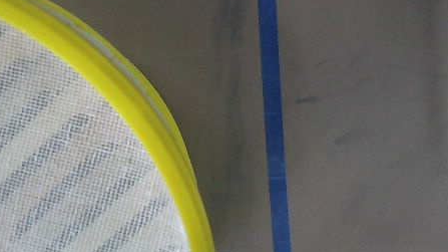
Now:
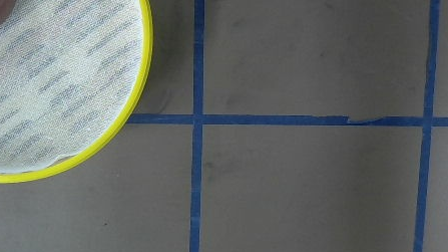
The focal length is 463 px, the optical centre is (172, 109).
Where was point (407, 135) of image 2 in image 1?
out of view
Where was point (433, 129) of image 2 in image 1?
out of view
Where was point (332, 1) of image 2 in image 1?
out of view
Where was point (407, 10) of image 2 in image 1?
out of view
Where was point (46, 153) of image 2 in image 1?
out of view
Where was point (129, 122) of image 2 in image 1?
out of view
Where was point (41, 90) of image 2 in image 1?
out of view
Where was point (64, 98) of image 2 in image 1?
out of view
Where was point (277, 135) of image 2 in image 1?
out of view
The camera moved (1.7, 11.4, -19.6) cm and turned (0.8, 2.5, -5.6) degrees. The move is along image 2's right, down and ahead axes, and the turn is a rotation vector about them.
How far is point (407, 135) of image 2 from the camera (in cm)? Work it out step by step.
Same point in image 1: out of view, so can't triangulate
Estimated depth ≈ 47.6 cm
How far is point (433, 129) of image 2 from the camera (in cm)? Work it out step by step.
Same point in image 1: out of view, so can't triangulate
Estimated depth ≈ 47.6 cm
